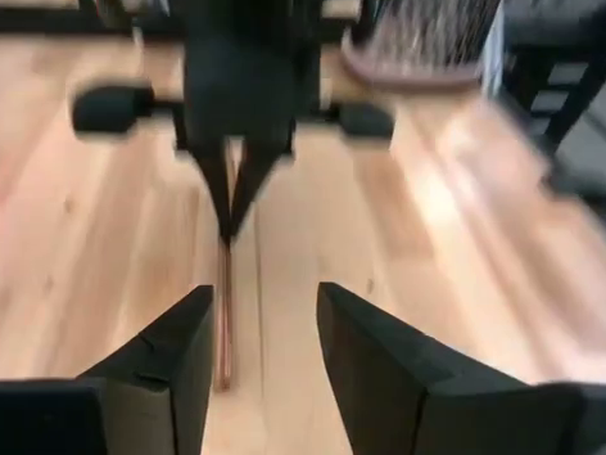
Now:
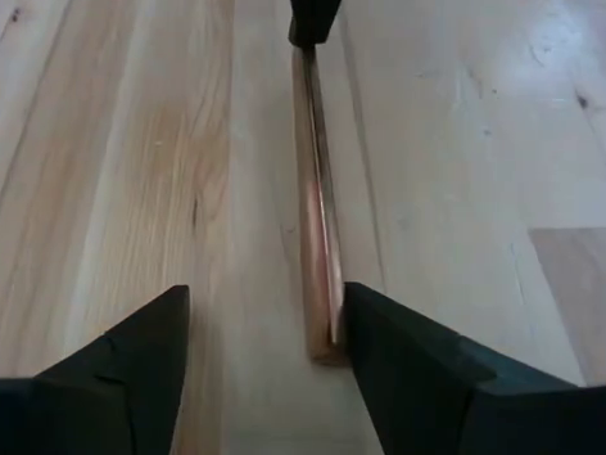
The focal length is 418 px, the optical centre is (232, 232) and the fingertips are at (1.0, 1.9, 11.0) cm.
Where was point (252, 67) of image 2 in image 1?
[204, 250]
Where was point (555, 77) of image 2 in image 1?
[360, 268]
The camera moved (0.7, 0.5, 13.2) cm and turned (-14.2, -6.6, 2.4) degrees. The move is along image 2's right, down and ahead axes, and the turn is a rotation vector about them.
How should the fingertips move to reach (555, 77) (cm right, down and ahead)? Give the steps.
Match in image 1: (360, 268)
Lens distortion: small
Without the rotation = (360, 268) rotated by (14.2, 6.6, -2.4) degrees = (416, 156)
Disparity in x = 416 - 555 = -139 px
Pixels from centre = 416 - 232 = 184 px
Depth = (focal length * move right - pixels from centre * move ahead) / disparity = (418 * 0.7 - 184 * 13.2) / (-139) = (292.6 - 2428.8) / (-139) = -2136.2 / (-139) = 15.4 cm
Right of the camera: about 12.1 cm
Down from the camera: about -5.8 cm
Offset = (right, down, depth) - fingertips = (12.1, -5.8, 15.4) - (1.0, 1.9, 11.0) = (11.1, -7.7, 4.4) cm
Between the fingers? no
